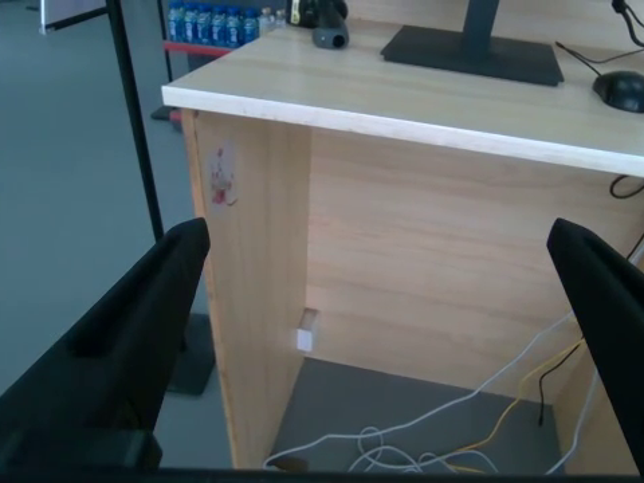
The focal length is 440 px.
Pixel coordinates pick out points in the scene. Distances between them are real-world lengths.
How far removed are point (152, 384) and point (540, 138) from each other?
1.227ft

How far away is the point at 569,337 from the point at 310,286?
660 mm

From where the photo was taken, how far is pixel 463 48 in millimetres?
593

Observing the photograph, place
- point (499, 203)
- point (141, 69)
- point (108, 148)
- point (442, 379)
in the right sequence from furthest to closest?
point (141, 69), point (108, 148), point (442, 379), point (499, 203)

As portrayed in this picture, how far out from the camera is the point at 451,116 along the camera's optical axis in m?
0.403

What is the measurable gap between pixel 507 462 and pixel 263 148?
988mm

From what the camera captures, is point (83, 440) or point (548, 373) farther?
point (548, 373)

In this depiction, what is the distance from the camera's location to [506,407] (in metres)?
1.171

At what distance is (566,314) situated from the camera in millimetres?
1011

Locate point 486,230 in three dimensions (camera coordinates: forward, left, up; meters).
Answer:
(0.936, -0.358, 0.024)

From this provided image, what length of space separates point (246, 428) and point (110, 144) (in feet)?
6.149

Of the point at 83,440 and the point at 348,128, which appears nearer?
the point at 83,440

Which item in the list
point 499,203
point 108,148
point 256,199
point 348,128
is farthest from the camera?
point 108,148

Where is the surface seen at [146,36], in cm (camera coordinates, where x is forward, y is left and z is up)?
(309.5, 119.7, 140.2)

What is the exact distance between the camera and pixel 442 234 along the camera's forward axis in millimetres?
968

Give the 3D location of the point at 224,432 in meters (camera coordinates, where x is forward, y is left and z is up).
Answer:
(1.143, 0.251, -0.497)

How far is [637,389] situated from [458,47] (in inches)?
23.84

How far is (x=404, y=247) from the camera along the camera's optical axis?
100.9cm

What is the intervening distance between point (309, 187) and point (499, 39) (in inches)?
18.72

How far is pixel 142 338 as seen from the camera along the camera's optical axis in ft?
0.288

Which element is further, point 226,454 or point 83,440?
point 226,454

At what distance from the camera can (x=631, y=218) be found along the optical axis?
84.2 centimetres

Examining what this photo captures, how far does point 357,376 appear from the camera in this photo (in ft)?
4.109
